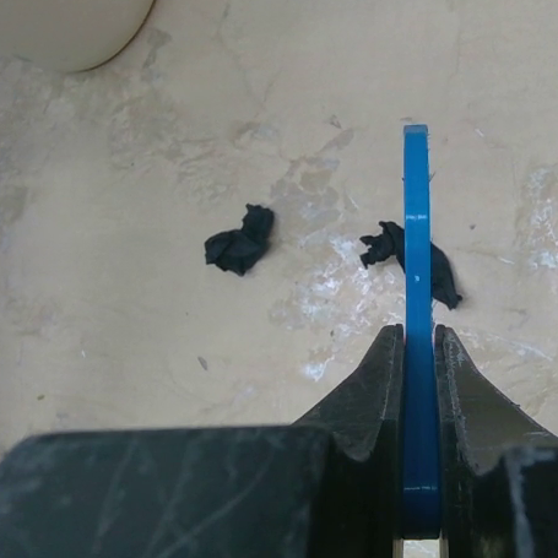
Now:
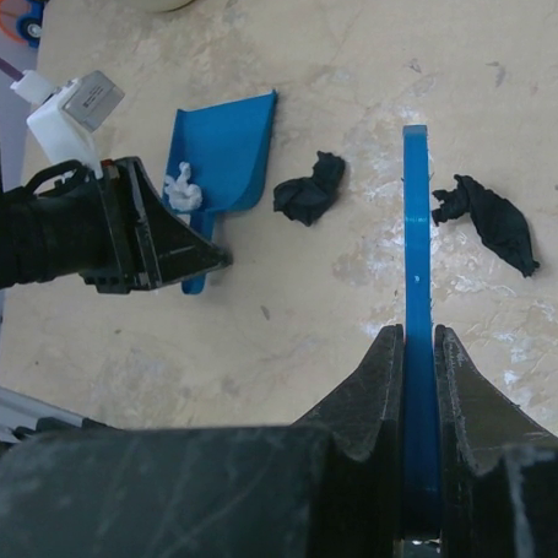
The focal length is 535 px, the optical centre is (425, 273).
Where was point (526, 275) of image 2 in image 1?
[451, 307]
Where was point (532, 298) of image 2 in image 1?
[458, 328]
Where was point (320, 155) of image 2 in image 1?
[249, 207]
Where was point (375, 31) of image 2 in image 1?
[295, 90]
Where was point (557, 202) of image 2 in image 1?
[473, 240]
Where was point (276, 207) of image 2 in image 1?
[208, 260]
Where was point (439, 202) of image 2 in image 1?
[367, 247]
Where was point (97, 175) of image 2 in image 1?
moved
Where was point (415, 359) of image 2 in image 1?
on the gripper
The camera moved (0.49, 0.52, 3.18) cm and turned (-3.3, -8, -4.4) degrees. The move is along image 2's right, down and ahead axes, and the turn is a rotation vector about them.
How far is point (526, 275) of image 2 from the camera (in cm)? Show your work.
In image 1: (451, 307)
Lens distortion: small
With the camera's turn undone = (451, 307) rotated by (3.3, 8, 4.4) degrees = (525, 281)
Parallax in y = 281 - 275 = 6 px, too small to triangulate
Depth by eye ≈ 34.8 cm
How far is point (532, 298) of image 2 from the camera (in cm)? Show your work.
In image 1: (458, 328)
Lens distortion: small
With the camera's turn undone = (458, 328) rotated by (3.3, 8, 4.4) degrees = (531, 303)
Parallax in y = 303 - 298 = 5 px, too small to triangulate
Depth by eye ≈ 35.3 cm
